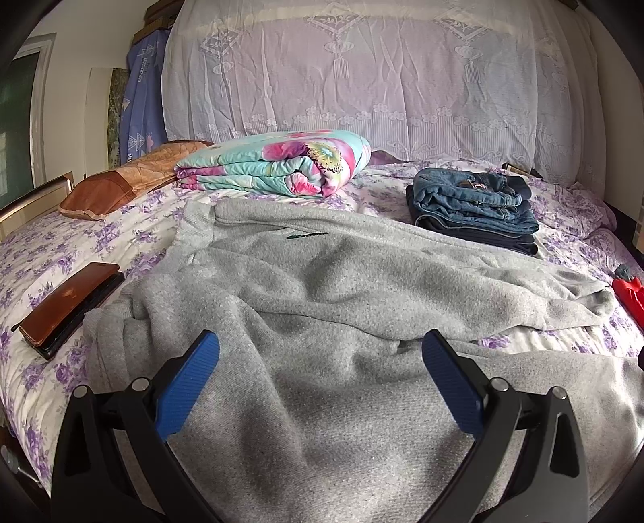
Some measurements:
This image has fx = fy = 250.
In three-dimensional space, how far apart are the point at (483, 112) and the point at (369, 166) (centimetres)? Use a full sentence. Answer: A string stretched from the point at (483, 112) to the point at (369, 166) would measure 44.1 centimetres.
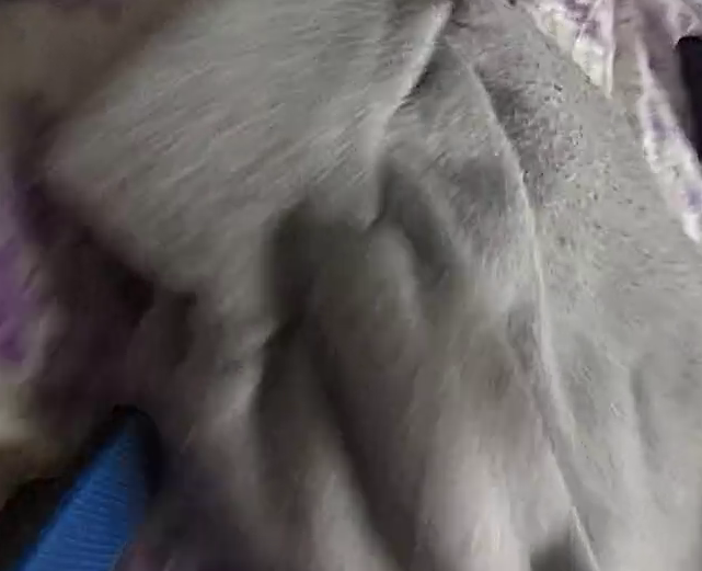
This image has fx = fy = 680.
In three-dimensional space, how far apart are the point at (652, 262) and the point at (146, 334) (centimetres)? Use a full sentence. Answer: A string stretched from the point at (652, 262) to the point at (146, 334) would measure 13.5 centimetres.
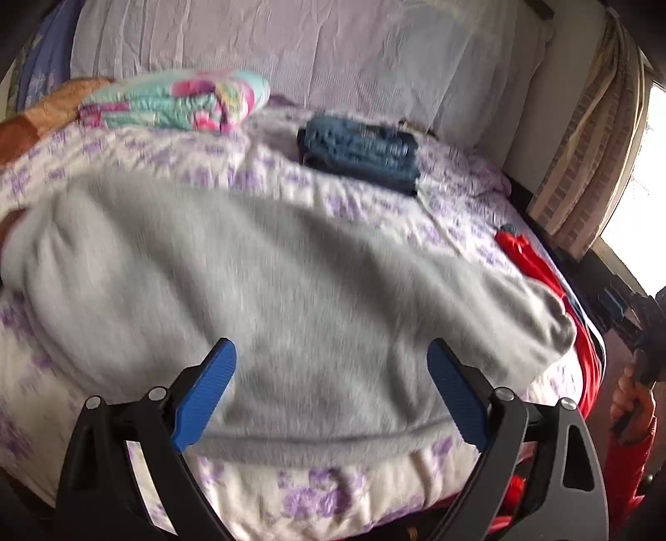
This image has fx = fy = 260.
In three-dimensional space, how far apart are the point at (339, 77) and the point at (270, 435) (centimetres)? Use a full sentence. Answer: A string stretched from the point at (339, 77) to the point at (270, 435) would measure 93.9 centimetres.
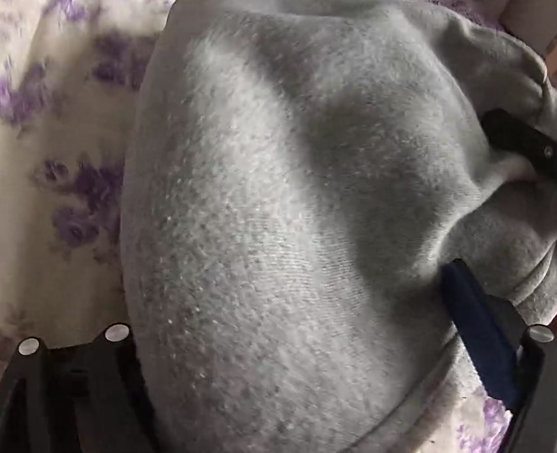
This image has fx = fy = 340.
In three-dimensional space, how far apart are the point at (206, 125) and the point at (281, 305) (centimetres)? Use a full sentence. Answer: A string stretched from the point at (206, 125) to the point at (281, 305) would measure 5.7 centimetres.
